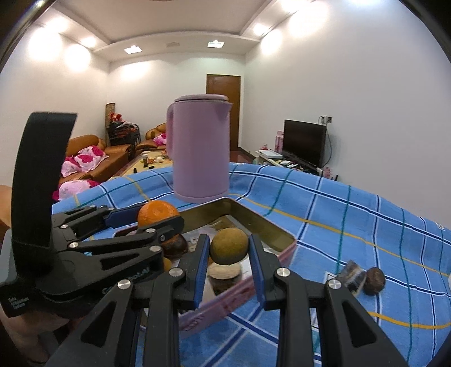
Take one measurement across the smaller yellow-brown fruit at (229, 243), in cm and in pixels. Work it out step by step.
Physical size ≈ 2.5 cm
Endpoints: (229, 227), (229, 264)
Size in the image = 264 − 227 = 37 px
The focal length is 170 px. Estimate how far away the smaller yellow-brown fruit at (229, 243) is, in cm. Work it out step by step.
Depth = focal length × physical size / size in the image = 170 × 2.5 / 37 = 11.5 cm
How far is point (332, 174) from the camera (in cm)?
150.3
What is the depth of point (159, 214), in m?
0.16
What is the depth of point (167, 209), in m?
0.17
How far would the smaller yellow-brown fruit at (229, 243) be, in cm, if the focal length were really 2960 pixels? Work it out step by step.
Depth = focal length × physical size / size in the image = 2960 × 2.5 / 37 = 200.0 cm
